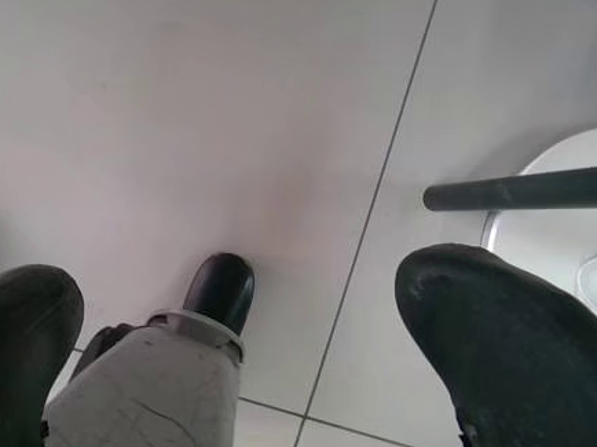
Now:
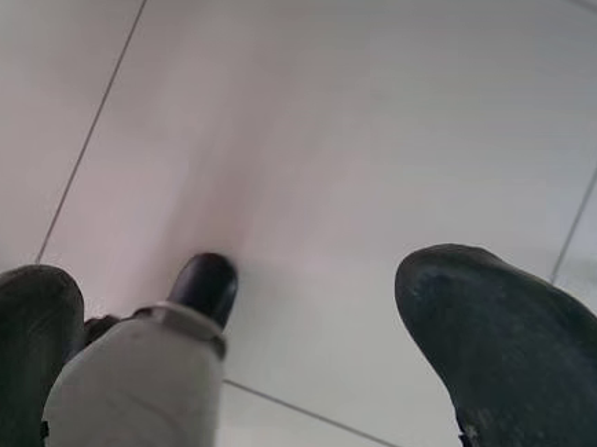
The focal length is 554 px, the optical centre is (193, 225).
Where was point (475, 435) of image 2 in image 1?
on the gripper
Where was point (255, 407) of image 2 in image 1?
hidden
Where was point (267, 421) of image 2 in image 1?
hidden
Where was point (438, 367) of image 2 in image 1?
on the gripper
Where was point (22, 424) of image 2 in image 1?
on the gripper
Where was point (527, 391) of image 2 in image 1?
on the gripper
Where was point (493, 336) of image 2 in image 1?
on the gripper
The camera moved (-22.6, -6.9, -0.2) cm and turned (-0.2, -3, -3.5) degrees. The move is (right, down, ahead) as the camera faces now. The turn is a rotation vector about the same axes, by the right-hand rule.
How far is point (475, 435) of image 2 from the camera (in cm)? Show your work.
Same point in image 1: it moves with the camera, so can't triangulate
Estimated depth: about 8.1 cm
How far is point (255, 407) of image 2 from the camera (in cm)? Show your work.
Same point in image 1: hidden, so can't triangulate
Estimated depth: about 62.9 cm
